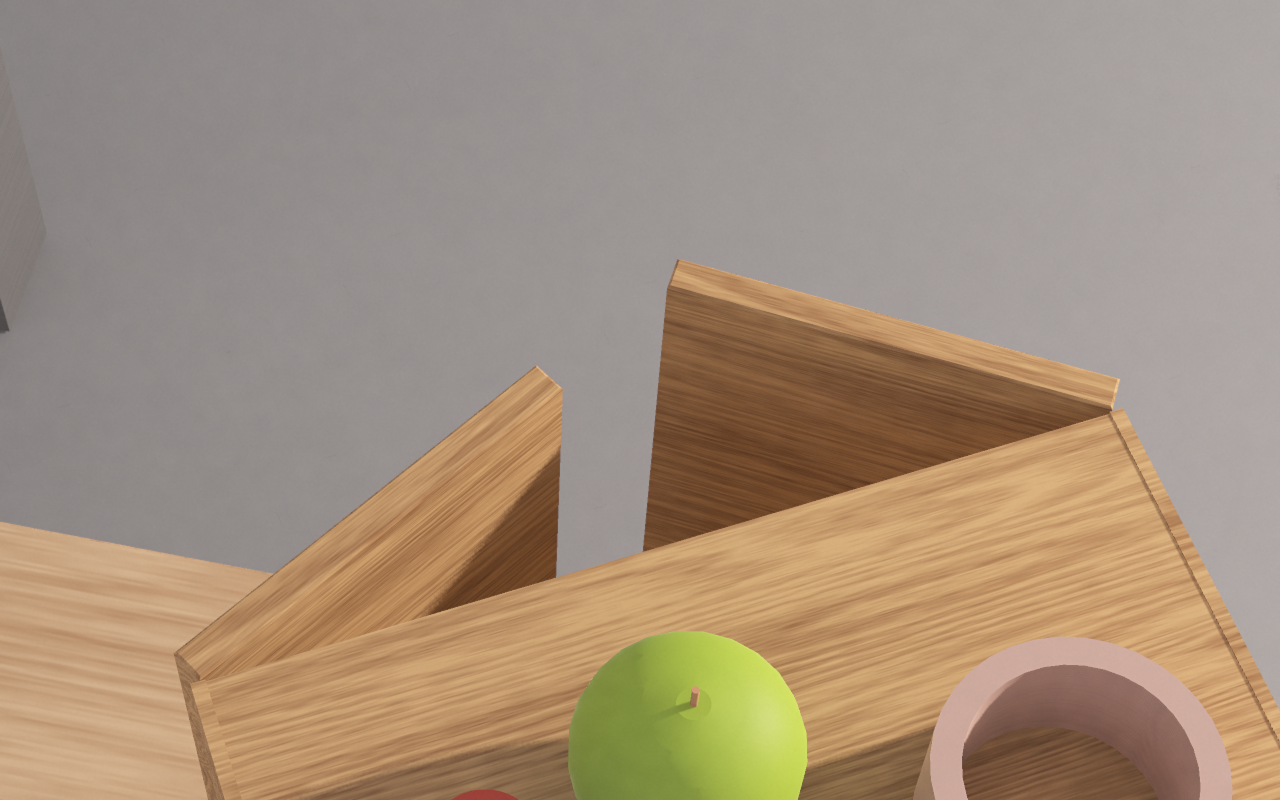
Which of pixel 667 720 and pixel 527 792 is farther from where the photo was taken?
pixel 527 792

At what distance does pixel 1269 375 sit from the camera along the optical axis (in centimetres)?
237.2

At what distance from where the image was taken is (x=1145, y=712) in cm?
88.8

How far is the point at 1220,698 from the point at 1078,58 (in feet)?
5.525

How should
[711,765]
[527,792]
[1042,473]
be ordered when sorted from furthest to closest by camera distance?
[1042,473]
[527,792]
[711,765]

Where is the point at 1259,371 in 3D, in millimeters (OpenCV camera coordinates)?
(541, -25, 2373)

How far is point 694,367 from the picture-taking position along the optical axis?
3.444 feet

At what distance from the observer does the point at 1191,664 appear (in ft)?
3.074

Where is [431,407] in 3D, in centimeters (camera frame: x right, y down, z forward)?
(-17.8, 0.6, 231.8)

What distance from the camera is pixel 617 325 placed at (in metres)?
2.370

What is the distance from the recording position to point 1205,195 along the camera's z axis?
8.104ft

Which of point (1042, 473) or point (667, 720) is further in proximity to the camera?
point (1042, 473)

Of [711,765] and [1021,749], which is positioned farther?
[1021,749]

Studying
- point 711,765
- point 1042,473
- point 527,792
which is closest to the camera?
point 711,765

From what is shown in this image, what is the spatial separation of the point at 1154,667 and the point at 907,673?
3.54 inches

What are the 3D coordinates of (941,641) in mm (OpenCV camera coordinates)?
(104, 83, 937)

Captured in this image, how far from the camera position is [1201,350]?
2382 mm

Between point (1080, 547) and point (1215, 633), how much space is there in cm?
5.5

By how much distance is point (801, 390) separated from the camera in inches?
40.98

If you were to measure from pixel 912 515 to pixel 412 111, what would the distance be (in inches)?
62.14

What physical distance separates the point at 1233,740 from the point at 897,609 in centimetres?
12.2

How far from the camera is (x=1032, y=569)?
3.128 feet

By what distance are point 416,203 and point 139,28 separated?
32.6cm
